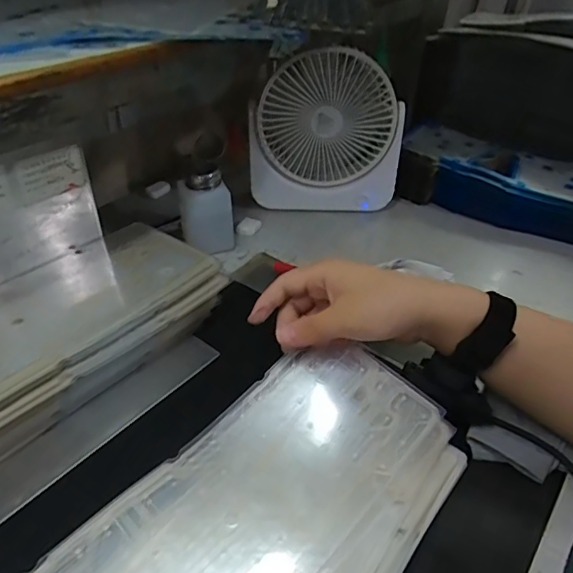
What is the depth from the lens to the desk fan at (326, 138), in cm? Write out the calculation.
Edges: (327, 46), (326, 211)
Real span across the view ≈ 20.6 cm
Span in the image = √((327 − 326)² + (211 − 46)²) = 165 px
Focal length ≈ 480 px
Distance from the camera = focal length × real span ÷ span in the image = 480 × 20.6 ÷ 165 = 59.9 cm
